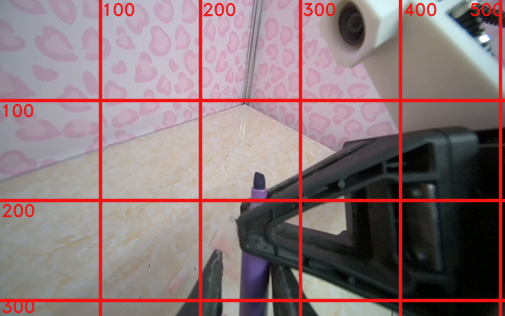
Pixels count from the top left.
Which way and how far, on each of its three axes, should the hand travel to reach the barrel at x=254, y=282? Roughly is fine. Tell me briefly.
Should be 0 centimeters right, 0 centimeters down and 1 centimeter back.
